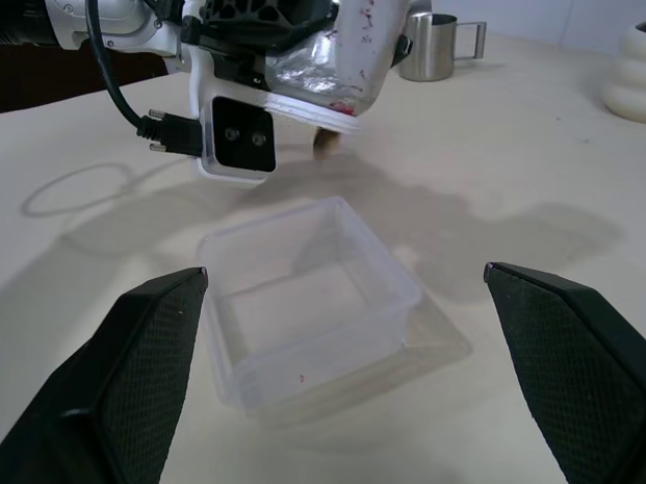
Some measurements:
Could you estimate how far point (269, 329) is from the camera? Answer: 255 mm
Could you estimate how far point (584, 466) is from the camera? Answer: 67 mm
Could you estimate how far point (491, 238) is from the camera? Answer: 299 mm
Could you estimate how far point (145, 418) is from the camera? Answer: 66 mm
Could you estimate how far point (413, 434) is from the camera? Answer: 197 mm
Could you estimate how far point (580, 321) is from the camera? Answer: 69 mm
